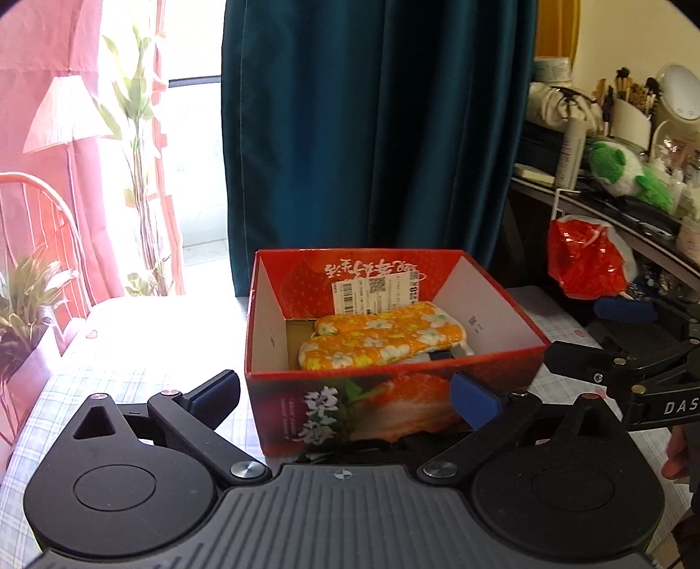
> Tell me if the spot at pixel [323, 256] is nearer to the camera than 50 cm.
yes
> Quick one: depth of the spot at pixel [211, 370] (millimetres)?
about 383 mm
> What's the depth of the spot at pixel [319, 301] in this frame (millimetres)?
about 435 mm
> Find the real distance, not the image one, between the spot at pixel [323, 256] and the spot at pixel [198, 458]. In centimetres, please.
about 35.2 cm
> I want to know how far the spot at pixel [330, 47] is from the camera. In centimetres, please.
about 35.0 cm
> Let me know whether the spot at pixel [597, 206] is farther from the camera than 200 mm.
yes
